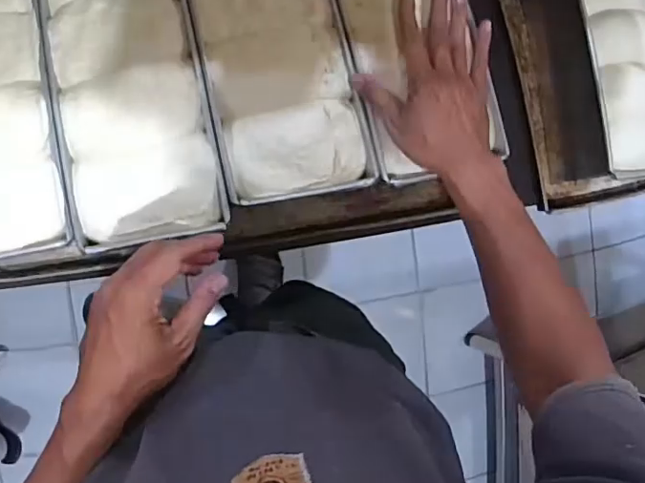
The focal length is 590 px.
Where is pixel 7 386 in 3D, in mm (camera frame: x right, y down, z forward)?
(-811, 405, 1358)

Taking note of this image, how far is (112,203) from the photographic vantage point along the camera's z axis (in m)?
0.514

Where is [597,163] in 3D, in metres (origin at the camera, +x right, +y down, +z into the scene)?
(0.396, -0.100, 0.766)

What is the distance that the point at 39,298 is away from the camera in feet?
4.679

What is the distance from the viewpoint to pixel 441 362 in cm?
166.1

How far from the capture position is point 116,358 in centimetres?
39.3

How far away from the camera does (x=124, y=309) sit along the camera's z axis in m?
0.397

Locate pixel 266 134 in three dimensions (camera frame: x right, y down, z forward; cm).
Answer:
(-5.2, -9.9, 53.8)

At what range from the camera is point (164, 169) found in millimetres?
520

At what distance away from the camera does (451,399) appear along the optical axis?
1692mm

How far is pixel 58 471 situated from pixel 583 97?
755 millimetres

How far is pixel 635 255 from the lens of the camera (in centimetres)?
178.1

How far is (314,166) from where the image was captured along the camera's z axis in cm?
55.1
